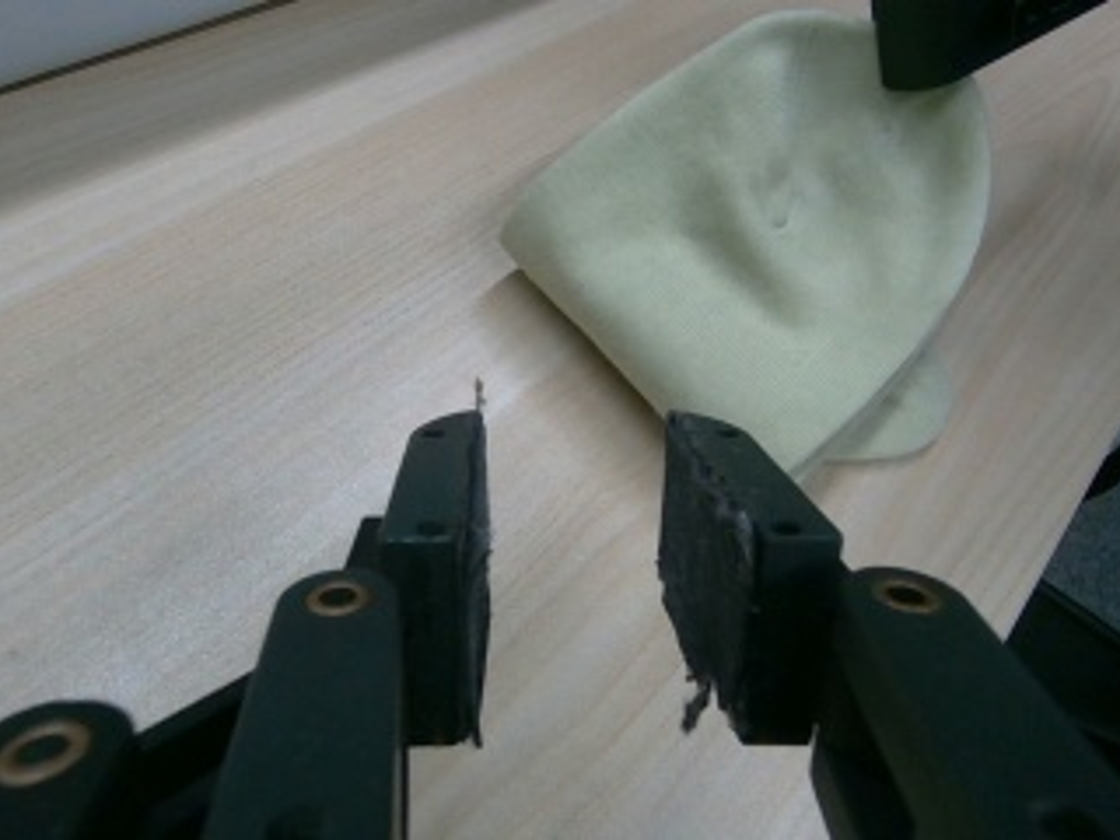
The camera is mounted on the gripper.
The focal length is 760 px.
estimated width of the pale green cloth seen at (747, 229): 9.2 cm
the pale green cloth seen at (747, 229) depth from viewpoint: 15.9 cm
